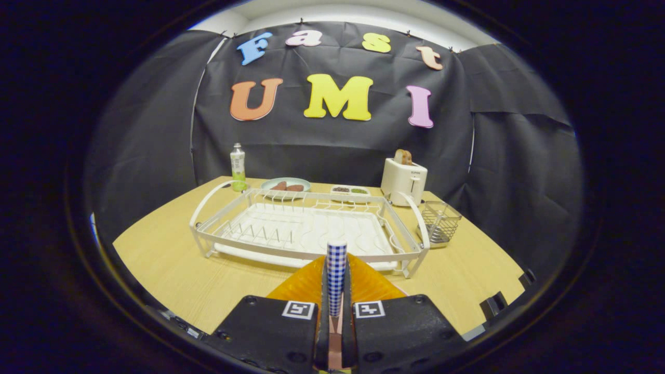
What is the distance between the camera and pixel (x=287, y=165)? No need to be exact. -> 0.83 metres
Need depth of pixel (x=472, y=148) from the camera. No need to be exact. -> 0.80 metres
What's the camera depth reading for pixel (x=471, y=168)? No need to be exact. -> 0.82 metres
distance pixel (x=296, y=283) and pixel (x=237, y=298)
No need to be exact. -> 0.18 metres
